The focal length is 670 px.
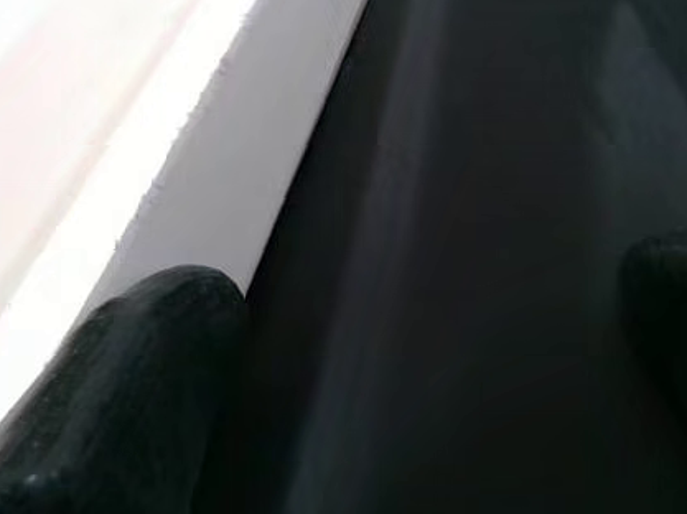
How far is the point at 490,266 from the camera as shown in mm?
114

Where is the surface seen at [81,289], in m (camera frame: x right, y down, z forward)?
(-0.033, 0.004, 0.087)

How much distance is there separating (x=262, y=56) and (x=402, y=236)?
3.9 cm

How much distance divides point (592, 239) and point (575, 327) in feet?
0.063

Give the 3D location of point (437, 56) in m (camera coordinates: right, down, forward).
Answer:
(0.022, -0.046, 0.149)

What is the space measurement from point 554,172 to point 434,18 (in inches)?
2.13

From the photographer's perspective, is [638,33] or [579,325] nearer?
[579,325]

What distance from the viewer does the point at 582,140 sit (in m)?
0.130

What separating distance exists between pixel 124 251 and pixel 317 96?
67 millimetres

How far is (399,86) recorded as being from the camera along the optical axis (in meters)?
0.143

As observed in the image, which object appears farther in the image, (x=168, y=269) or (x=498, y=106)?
(x=498, y=106)

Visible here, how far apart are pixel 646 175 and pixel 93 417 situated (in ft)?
0.340

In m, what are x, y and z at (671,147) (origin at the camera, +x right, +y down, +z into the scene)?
(0.063, -0.021, 0.124)

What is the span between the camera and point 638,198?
0.120 m

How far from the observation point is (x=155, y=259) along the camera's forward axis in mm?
94

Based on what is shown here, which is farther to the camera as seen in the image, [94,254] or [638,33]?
[638,33]

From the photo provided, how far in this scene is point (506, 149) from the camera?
134 millimetres

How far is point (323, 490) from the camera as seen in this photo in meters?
0.095

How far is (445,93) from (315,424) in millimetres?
78

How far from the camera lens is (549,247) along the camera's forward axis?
0.112m

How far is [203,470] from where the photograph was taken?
100 mm
